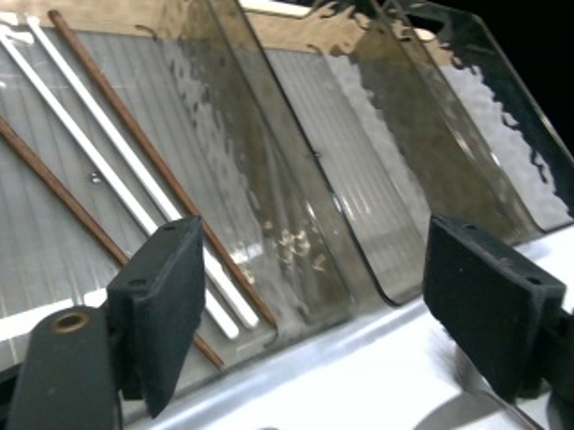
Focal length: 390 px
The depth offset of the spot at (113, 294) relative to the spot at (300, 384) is -17 centimetres.
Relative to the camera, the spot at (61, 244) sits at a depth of 20 centimetres.
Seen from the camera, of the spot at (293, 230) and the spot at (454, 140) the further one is the spot at (454, 140).
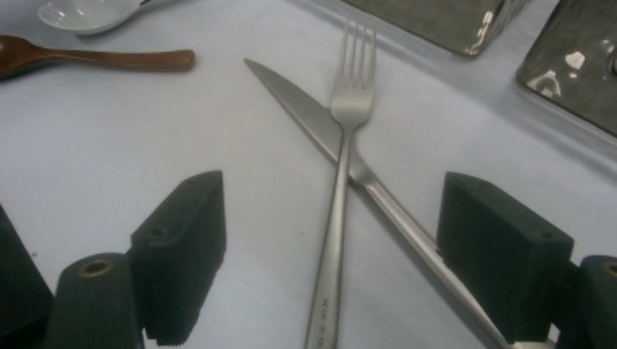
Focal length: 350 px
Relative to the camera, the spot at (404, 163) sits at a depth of 19 centimetres.
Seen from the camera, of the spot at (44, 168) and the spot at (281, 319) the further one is the spot at (44, 168).
